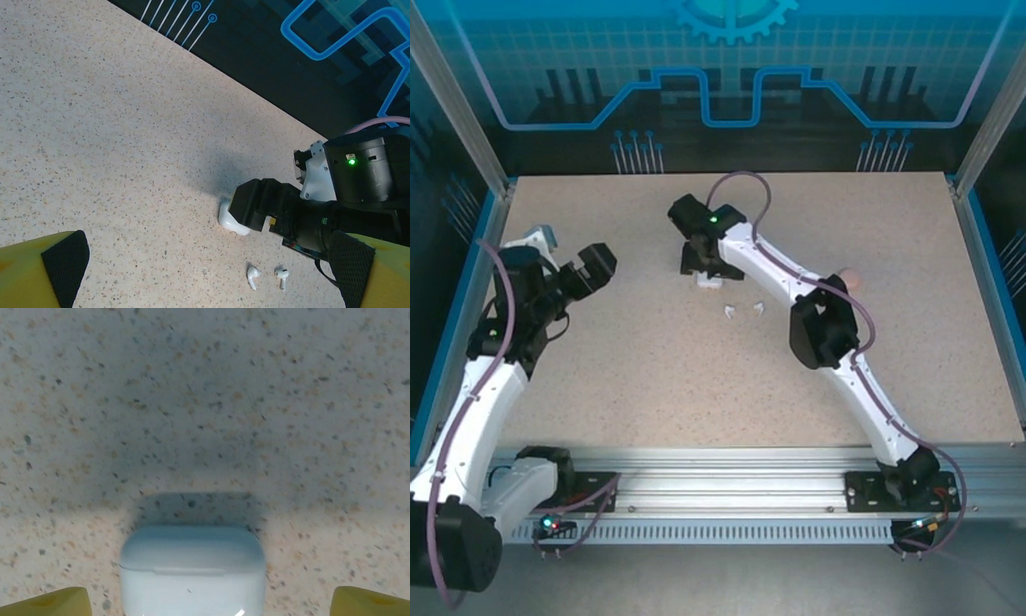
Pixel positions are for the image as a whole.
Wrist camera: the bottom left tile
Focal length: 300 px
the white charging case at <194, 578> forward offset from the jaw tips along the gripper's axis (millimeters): 19
